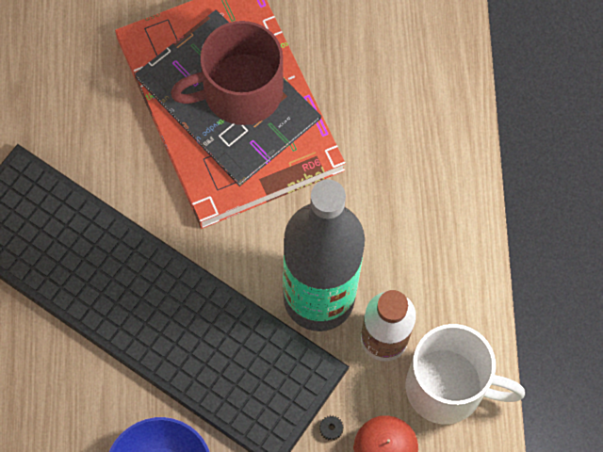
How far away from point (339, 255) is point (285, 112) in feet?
0.947

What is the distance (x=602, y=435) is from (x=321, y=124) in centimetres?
91.8

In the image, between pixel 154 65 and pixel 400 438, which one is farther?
pixel 154 65

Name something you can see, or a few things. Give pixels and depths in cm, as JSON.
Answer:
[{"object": "bottle", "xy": [387, 325], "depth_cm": 140.9}, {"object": "gear", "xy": [334, 424], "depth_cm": 146.8}]

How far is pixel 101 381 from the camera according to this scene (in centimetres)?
149.2

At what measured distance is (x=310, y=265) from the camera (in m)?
1.328

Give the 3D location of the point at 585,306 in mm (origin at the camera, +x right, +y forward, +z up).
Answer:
(454, 2312, -129)

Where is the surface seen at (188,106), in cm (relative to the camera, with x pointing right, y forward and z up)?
(-12.2, 156.2, 12.9)

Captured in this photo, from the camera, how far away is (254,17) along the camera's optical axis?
161.1cm

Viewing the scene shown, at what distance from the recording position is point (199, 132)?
1.552 m

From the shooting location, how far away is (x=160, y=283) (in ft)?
4.955

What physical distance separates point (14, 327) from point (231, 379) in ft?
0.774

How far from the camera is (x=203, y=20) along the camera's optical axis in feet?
5.239

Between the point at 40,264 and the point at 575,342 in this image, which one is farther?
the point at 575,342

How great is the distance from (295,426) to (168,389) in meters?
0.135

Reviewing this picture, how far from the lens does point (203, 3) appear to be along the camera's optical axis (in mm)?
1616

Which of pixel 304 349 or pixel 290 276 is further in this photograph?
pixel 304 349

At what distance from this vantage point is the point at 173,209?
1.556 meters
